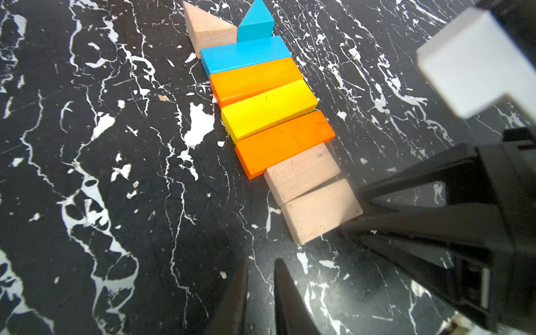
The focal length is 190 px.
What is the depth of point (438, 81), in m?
0.07
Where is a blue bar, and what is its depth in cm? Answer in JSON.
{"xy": [246, 54], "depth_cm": 18.7}
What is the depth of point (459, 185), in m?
0.11
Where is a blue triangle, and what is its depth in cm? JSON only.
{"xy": [257, 25], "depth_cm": 18.5}
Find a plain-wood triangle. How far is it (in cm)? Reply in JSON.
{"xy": [208, 29], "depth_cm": 17.0}
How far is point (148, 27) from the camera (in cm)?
19.5
